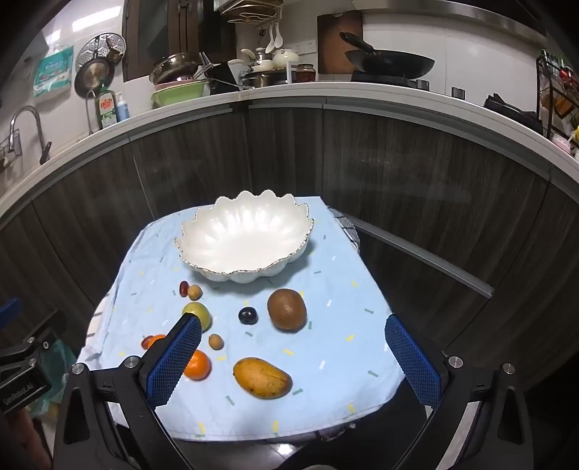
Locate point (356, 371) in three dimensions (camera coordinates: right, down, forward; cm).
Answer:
(8.5, 16.3, 25.7)

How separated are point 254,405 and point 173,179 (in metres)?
0.712

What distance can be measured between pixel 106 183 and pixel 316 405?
2.503 feet

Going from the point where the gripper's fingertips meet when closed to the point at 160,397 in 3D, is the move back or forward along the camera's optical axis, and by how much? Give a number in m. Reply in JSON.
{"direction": "back", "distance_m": 0.070}

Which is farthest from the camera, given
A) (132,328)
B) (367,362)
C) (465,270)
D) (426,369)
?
(465,270)

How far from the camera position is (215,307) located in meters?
0.359

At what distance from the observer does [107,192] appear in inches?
19.49

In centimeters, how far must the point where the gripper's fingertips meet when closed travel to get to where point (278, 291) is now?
19.8

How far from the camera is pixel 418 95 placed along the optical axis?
309 millimetres

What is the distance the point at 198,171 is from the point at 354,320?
0.707 meters

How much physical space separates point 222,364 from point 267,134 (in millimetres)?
708

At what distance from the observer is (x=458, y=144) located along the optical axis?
322mm

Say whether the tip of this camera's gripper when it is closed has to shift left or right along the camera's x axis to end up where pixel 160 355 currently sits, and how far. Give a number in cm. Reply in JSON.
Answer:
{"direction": "left", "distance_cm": 5.3}

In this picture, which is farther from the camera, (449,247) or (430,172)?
(449,247)

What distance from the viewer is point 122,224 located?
579mm

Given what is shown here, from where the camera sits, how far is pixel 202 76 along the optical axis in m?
0.855

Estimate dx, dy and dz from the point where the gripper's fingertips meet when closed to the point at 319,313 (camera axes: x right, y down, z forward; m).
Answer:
(0.040, 0.066, 0.211)

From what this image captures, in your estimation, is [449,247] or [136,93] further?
[136,93]

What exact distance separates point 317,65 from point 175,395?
4.519ft

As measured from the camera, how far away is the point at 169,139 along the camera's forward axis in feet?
1.906

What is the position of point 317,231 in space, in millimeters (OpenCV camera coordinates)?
(56, -41, 509)

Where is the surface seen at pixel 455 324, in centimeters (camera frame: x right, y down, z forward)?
(49.1, 22.7, 51.5)

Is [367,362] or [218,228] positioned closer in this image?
[367,362]

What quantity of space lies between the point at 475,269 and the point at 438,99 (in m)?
0.400

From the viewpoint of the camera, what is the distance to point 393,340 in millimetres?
94

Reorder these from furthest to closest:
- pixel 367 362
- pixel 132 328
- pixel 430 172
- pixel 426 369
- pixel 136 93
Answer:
1. pixel 136 93
2. pixel 430 172
3. pixel 132 328
4. pixel 367 362
5. pixel 426 369

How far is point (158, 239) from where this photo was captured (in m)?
0.515
